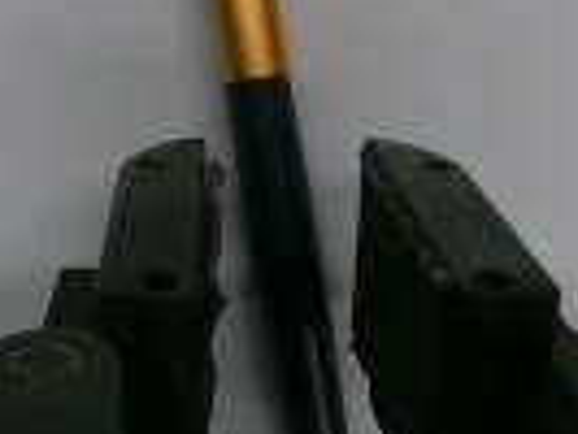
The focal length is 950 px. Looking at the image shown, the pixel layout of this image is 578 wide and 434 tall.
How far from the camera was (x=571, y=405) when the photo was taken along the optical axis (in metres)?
0.071

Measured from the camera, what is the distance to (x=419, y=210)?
84mm

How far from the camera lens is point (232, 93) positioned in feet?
0.346

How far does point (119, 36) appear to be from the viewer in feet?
0.351

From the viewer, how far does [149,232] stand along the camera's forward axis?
81mm

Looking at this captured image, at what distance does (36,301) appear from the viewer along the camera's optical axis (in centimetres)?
10.9

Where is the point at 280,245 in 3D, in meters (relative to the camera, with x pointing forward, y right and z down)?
(0.103, -0.001, 0.003)

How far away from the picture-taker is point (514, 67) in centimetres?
11.5

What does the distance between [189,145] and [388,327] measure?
0.110ft

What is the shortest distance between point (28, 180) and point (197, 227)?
0.033 m

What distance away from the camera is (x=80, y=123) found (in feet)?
0.352

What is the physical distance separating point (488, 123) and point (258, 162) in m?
0.029

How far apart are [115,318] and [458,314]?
0.087ft

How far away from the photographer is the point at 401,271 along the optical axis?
0.276ft

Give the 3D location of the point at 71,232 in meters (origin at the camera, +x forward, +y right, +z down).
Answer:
(0.109, -0.025, 0.002)

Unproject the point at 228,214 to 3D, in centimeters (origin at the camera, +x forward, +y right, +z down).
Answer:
(11.2, -0.7, 0.0)

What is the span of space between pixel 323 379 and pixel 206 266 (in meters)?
0.031

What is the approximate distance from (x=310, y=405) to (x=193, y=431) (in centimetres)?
3.6
